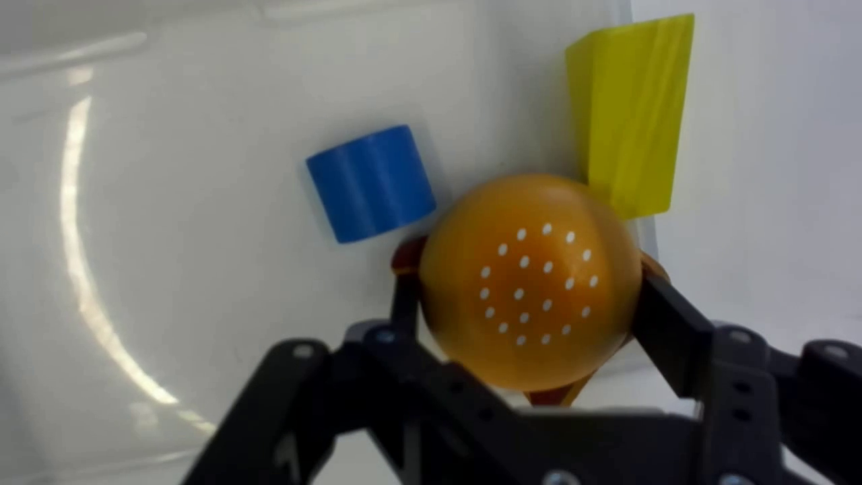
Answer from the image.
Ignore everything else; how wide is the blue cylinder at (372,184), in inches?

I'd say 1.3 in.

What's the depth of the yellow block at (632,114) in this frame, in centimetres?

I'd say 14.4 cm.

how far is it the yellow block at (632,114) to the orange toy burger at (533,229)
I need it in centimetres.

Approximately 4.5 cm.

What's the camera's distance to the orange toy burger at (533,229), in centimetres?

Around 14.2 cm.

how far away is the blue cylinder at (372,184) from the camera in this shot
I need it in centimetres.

14.4 cm from the camera.

